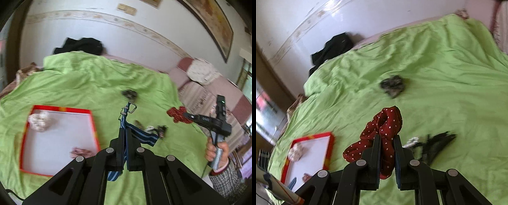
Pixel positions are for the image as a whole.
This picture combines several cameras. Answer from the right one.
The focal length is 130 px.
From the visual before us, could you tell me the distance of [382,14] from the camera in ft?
2.137

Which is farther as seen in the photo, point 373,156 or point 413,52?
point 413,52

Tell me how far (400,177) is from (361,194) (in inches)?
10.64

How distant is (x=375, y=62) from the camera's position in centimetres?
55.0

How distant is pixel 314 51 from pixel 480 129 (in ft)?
3.749

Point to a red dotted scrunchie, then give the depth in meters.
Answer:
[385, 126], 0.122 meters

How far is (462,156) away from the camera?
0.223 metres

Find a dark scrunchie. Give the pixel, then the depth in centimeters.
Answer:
(392, 85), 46.6 centimeters

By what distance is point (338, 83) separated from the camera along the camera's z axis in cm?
64.4

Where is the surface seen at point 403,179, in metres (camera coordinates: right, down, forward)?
(0.013, 0.047, 0.065)

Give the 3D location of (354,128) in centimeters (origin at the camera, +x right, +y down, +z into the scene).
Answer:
(-10.1, 9.4, 44.2)

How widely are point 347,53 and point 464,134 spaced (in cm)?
65.6

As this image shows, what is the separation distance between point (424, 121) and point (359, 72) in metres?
0.394

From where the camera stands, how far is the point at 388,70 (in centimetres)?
54.7

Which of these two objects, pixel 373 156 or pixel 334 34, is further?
pixel 334 34

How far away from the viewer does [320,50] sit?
2.551 ft

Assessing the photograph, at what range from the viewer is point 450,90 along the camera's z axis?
0.379 m

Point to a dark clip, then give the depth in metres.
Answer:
(436, 142), 0.265 metres

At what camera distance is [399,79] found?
0.467m

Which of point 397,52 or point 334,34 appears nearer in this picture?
point 397,52
